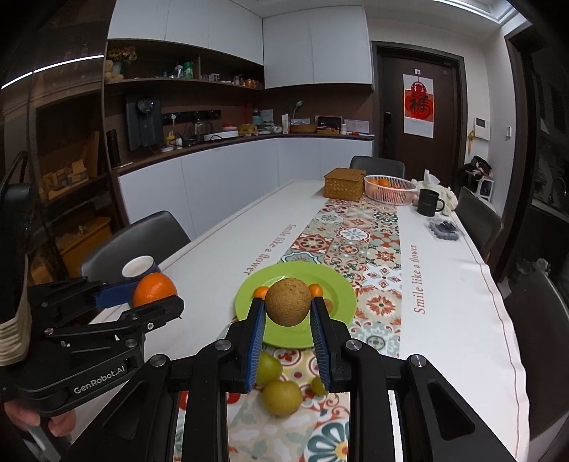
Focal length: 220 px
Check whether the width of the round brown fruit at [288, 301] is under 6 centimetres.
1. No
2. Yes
2.
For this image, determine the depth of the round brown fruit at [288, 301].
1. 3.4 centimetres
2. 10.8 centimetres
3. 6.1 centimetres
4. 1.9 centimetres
2.
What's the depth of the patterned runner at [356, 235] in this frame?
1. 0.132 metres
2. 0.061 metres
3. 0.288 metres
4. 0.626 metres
4.
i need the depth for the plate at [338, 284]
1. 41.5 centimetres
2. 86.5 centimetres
1.
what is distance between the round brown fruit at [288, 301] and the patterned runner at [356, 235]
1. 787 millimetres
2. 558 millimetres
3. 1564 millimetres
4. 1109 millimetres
2.
